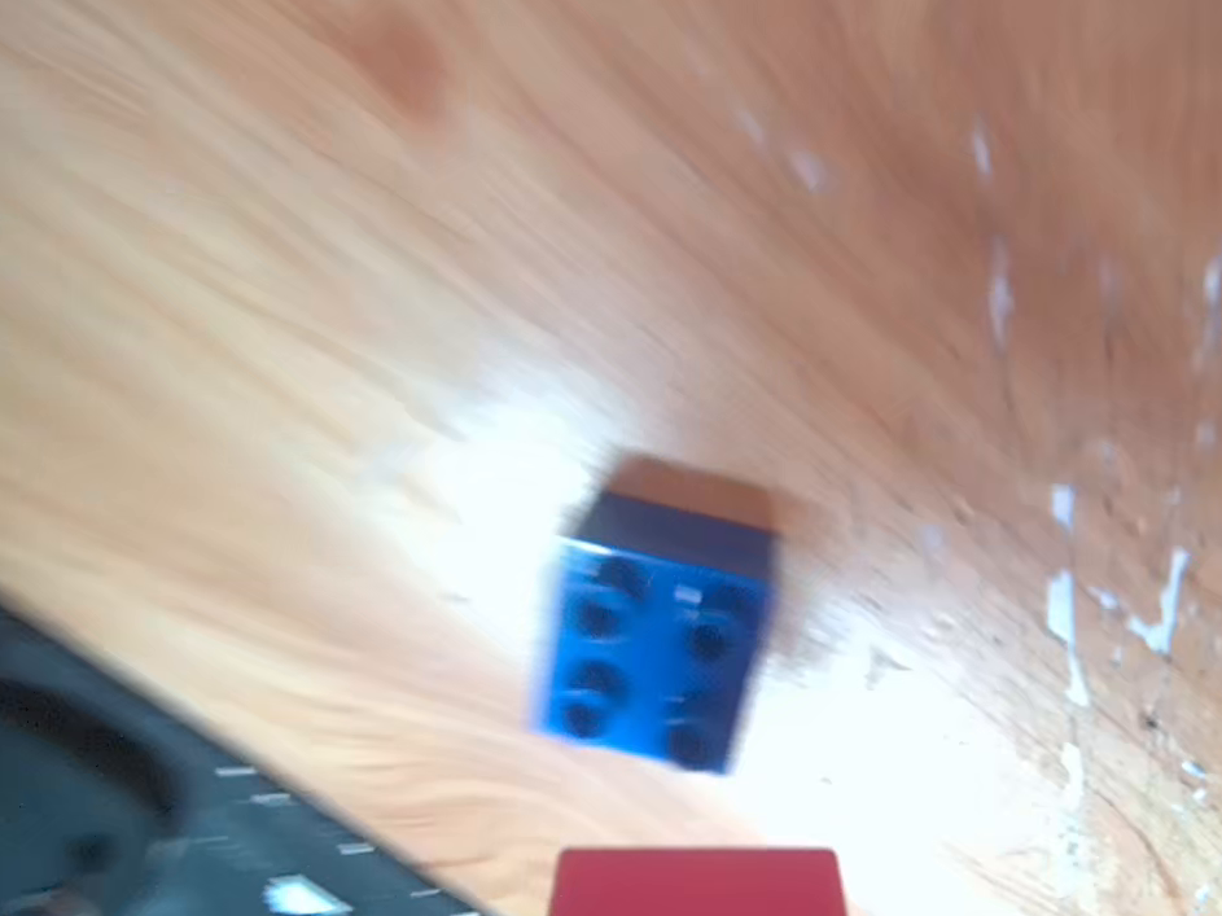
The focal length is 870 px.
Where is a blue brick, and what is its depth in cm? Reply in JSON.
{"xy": [669, 579], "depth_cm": 12.2}
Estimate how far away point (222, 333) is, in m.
0.136
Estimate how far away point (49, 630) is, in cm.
16.0
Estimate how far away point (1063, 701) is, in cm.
14.4
